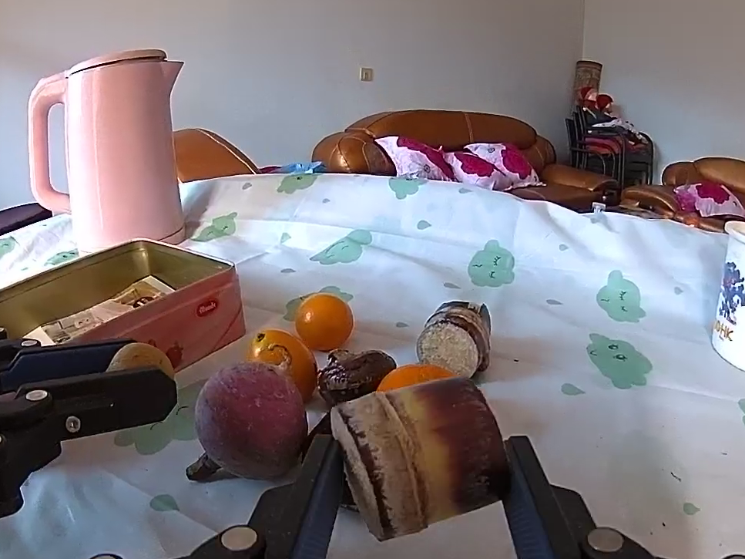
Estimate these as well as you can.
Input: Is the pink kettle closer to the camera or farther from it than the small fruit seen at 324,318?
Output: farther
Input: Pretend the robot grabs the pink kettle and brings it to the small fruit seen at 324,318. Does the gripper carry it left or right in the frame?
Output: right
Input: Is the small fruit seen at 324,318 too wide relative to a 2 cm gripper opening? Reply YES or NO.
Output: YES
